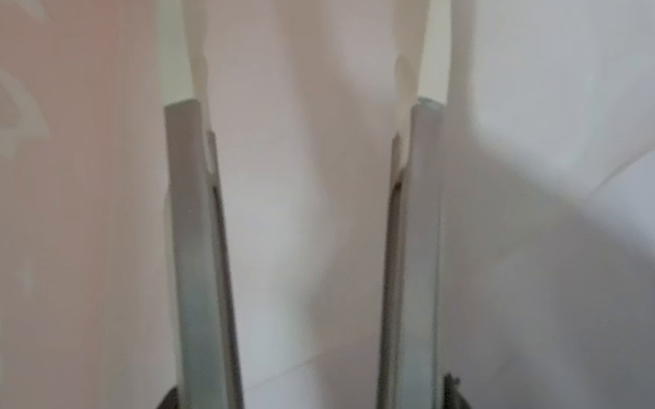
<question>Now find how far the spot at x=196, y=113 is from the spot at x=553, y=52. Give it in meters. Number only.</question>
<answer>0.079</answer>
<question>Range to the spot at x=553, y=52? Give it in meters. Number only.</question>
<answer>0.109</answer>
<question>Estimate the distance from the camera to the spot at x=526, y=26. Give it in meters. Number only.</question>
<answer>0.112</answer>
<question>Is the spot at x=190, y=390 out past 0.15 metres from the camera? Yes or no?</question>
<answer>no</answer>
